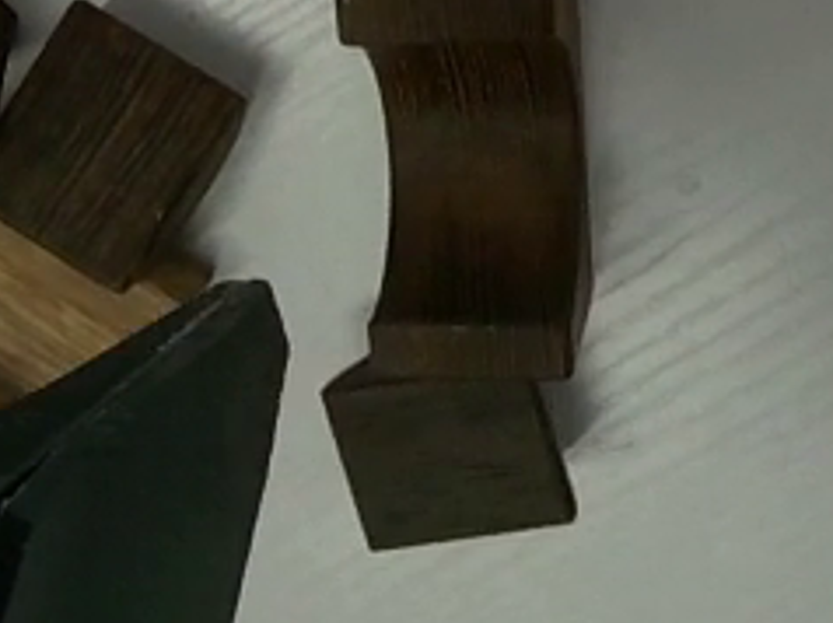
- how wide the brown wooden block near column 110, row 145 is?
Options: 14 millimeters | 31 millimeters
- 31 millimeters
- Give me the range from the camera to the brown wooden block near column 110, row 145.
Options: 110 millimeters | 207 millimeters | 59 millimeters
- 207 millimeters
